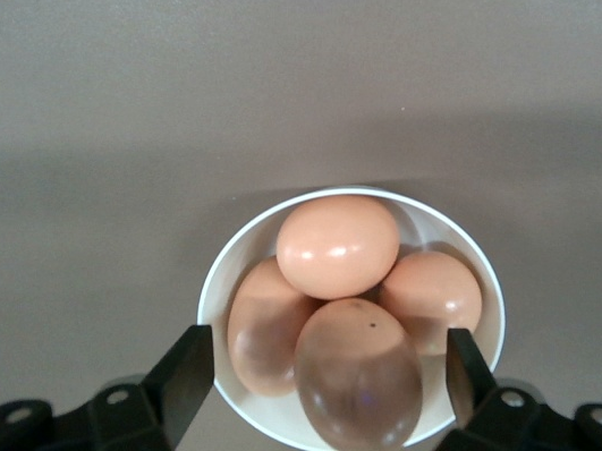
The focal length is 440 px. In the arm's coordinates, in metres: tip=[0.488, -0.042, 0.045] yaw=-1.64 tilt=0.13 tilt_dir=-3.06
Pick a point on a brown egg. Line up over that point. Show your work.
Brown egg: at (357, 363)
Going straight down, the gripper lands at: (333, 340)
Offset right in the picture ≈ 0.008 m
Offset up in the picture ≈ 0.008 m (measured in the arm's xy plane; from this camera angle, the point appears below the landing spot)
Picture right, in the arm's axes = (cos(yaw), sin(yaw)) = (cos(-1.64), sin(-1.64)) = (-0.069, -0.998)
Picture up, in the arm's axes = (-sin(yaw), cos(yaw)) = (0.998, -0.069)
Move = offset right × picture right + offset up × picture up = 0.008 × (-0.069, -0.998) + 0.008 × (0.998, -0.069) = (0.007, -0.009) m
Target = tip + move = (0.488, -0.042) + (0.007, -0.009) = (0.495, -0.051) m
Distance to move = √(0.007² + (-0.009)²) = 0.011 m
Lined up to begin with (within 0.02 m)? 0.011 < 0.02, so yes
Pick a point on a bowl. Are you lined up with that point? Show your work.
Bowl: at (425, 229)
Going straight down, the gripper lands at: (333, 340)
Offset right in the picture ≈ 0.040 m
Offset up in the picture ≈ 0.030 m
Picture right, in the arm's axes = (cos(yaw), sin(yaw)) = (cos(-1.64), sin(-1.64)) = (-0.069, -0.998)
Picture up, in the arm's axes = (-sin(yaw), cos(yaw)) = (0.998, -0.069)
Move = offset right × picture right + offset up × picture up = 0.040 × (-0.069, -0.998) + 0.030 × (0.998, -0.069) = (0.027, -0.042) m
Target = tip + move = (0.488, -0.042) + (0.027, -0.042) = (0.515, -0.084) m
Distance to move = √(0.027² + (-0.042)²) = 0.050 m
Lined up (within 0.02 m)? 0.050 ≥ 0.02, so no
